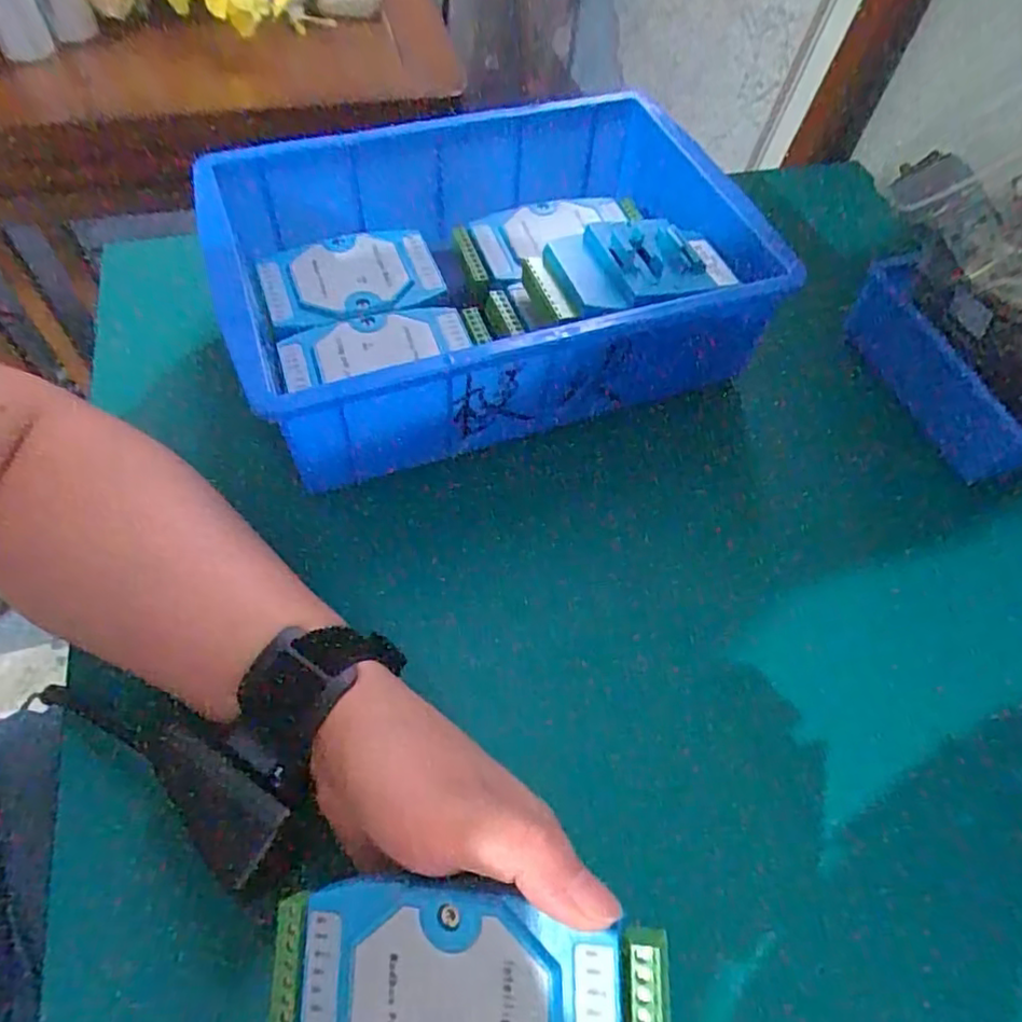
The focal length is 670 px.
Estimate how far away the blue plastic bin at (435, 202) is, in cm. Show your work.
Endpoints: (227, 351), (758, 209)
Actual span ~ 32.8 cm
Span in the image = sqrt((758 - 227)**2 + (351 - 209)**2) = 550 px
Distance = focal length * actual span / span in the image = 670 * 32.8 / 550 = 40.0 cm
